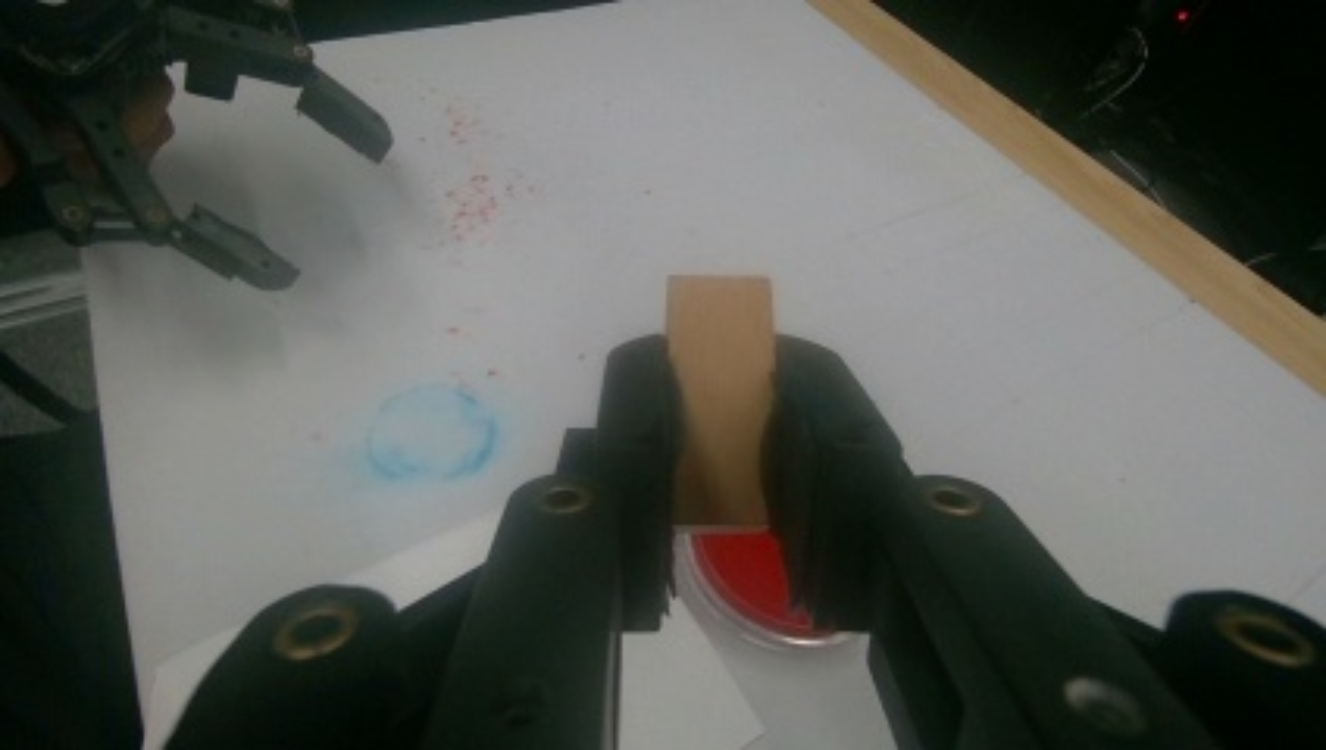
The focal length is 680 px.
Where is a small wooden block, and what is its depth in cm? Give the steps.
Position in the image: (720, 304)
Opposite edges: (720, 279), (720, 526)
Size in the image = 526 − 279 = 247 px
True size ≈ 3.5 cm
Depth = focal length × true size / size in the image = 680 × 3.5 / 247 = 9.6 cm
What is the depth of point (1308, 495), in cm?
29.9
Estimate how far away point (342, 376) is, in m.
0.276
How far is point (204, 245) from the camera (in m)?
0.251
